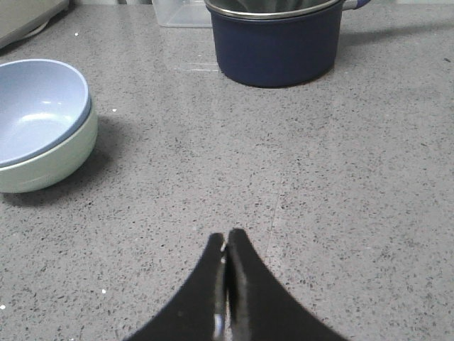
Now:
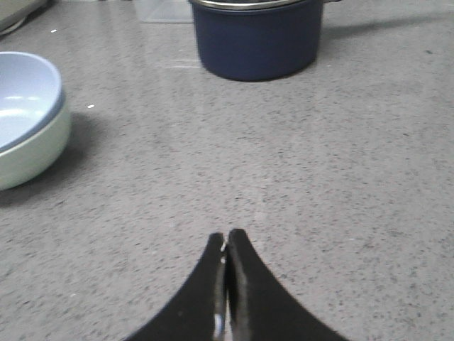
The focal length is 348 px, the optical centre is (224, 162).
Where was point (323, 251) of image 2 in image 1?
[340, 258]
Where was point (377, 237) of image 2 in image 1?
[394, 247]
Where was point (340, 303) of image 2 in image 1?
[357, 310]
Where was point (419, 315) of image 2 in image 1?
[434, 324]
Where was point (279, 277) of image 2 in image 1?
[298, 282]
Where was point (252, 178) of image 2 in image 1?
[271, 185]
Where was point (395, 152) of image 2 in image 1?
[412, 162]
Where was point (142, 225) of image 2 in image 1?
[166, 228]
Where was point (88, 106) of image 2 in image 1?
[112, 110]
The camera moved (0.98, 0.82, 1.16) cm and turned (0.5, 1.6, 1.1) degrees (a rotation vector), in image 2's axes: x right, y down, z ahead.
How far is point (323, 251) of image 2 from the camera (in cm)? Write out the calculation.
Same point in image 1: (340, 258)
Lens distortion: small
Corrected for the turn = (340, 258) rotated by (-0.5, -1.6, -1.1) degrees = (331, 258)
Parallax in x = 331 - 323 = 8 px, too small to triangulate
Depth by eye ≈ 24.5 cm
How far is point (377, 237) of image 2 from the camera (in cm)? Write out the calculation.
Same point in image 1: (394, 247)
Lens distortion: small
Corrected for the turn = (394, 247) rotated by (-0.5, -1.6, -1.1) degrees = (384, 246)
Parallax in y = 246 - 237 = 9 px, too small to triangulate
Depth by eye ≈ 24.9 cm
